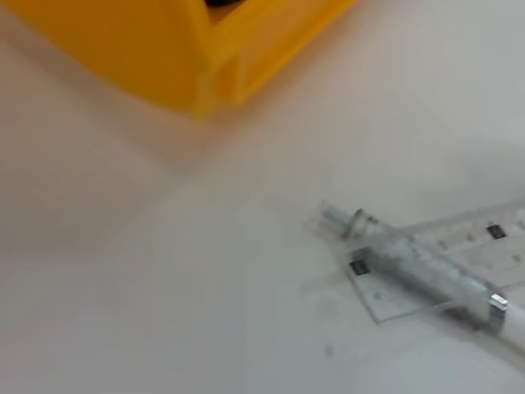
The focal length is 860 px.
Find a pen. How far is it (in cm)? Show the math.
Pixel: (391, 252)
Endpoints: (474, 326), (497, 287)
Size in pixels = √((497 − 474)² + (326 − 287)²) = 45 px
True size ≈ 1.4 cm
Depth = focal length × true size / size in pixels = 860 × 1.4 / 45 = 26.8 cm
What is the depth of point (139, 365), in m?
0.249
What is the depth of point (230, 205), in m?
0.284
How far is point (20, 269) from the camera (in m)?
0.265
